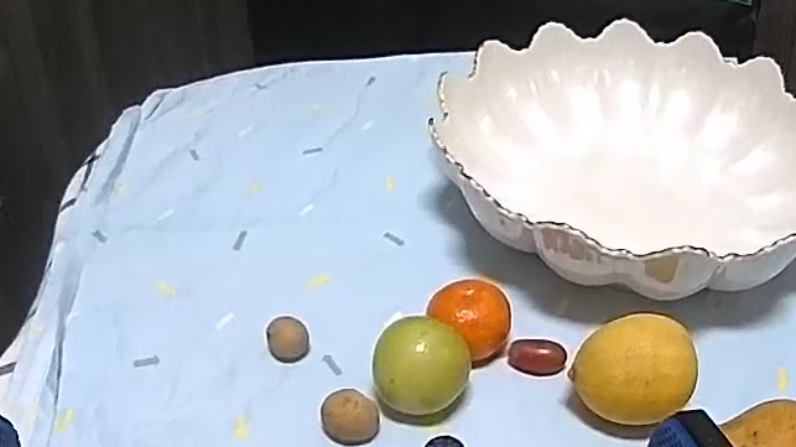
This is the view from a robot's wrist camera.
Prompt: If a vertical line is drawn on the image halfway between the lemon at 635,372 and the green fruit at 421,360, is the lemon to its right or left? Format: JSON
Response: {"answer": "right"}

Prompt: After a horizontal flip of this frame, like a selfie preview, where would the lemon appear: right or left? Format: JSON
Response: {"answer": "left"}

Prompt: Should a rope on the white scalloped bowl at 628,159 be pulled leftwards to centre it in the frame? Format: JSON
Response: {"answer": "yes"}

